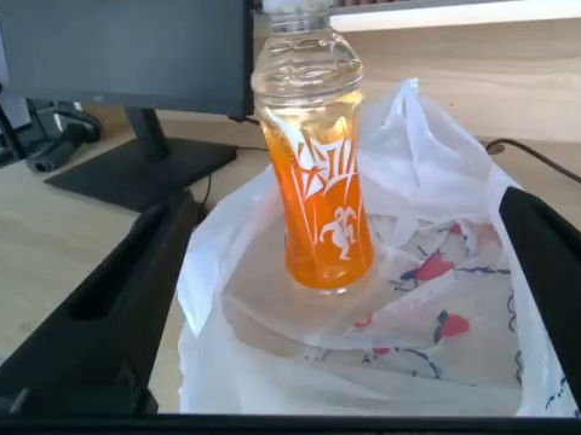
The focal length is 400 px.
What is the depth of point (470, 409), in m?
0.205
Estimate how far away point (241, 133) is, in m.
0.621
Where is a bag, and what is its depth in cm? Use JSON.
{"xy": [429, 344], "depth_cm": 24.7}
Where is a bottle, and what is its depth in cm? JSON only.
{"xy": [308, 73], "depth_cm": 20.4}
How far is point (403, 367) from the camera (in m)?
0.235
